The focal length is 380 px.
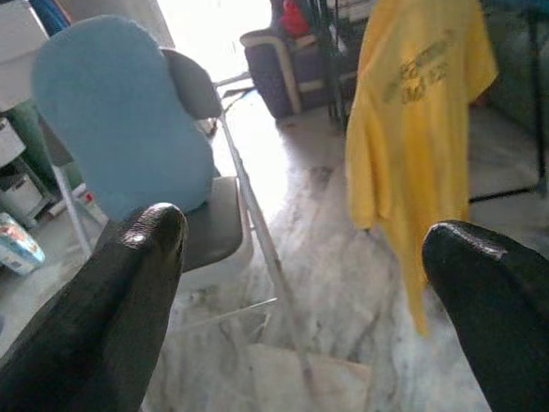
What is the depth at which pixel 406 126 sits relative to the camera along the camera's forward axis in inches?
22.83

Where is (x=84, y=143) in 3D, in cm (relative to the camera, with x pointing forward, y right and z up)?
(83.3, -40.7, 13.5)

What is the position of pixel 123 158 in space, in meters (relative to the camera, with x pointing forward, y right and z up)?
(0.842, -0.328, 0.104)

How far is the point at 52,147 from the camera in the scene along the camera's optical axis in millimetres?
871

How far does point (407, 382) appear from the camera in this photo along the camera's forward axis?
85.5cm

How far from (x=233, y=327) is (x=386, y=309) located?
43.2cm

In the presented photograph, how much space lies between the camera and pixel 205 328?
3.709 ft

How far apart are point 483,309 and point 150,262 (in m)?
0.068

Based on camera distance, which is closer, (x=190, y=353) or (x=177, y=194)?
(x=177, y=194)

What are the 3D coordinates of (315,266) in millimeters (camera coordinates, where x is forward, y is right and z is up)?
(1213, 132, -190)

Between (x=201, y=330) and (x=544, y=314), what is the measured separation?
115.0 centimetres

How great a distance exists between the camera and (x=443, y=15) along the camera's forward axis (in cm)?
55.8

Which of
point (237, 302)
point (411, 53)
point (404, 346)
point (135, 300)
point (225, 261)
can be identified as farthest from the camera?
point (237, 302)

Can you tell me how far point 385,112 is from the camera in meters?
0.535

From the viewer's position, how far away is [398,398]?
0.837 m

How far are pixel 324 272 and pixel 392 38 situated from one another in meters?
0.790

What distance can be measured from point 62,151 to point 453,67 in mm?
817

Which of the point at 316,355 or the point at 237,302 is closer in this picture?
the point at 316,355

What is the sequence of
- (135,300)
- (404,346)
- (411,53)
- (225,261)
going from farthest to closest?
(404,346) → (225,261) → (411,53) → (135,300)

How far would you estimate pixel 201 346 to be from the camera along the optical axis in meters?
1.082

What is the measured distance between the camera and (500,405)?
73 millimetres

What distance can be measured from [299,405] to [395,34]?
0.791m
